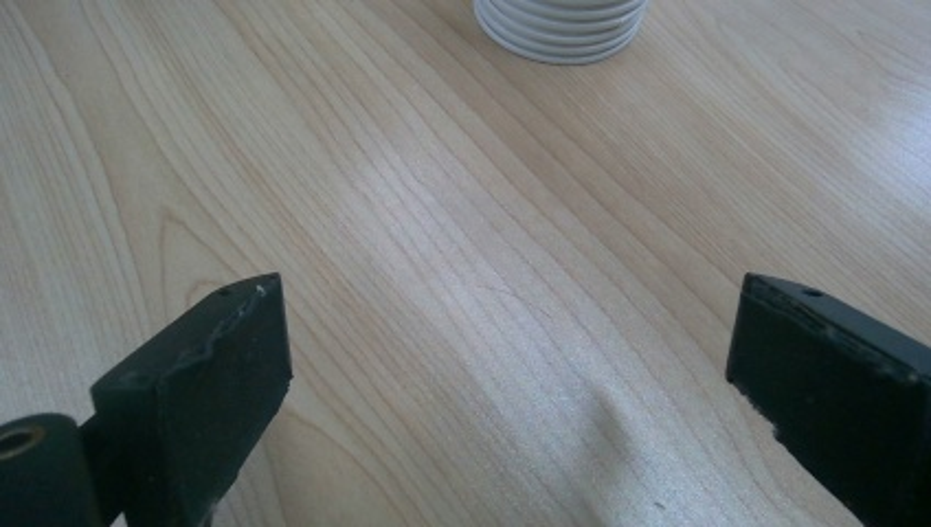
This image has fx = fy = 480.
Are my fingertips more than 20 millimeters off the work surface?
yes
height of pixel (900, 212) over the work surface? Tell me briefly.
Pixel (900, 212) is 0 millimeters above the work surface.
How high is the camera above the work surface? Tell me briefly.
The camera is 134 millimeters above the work surface.
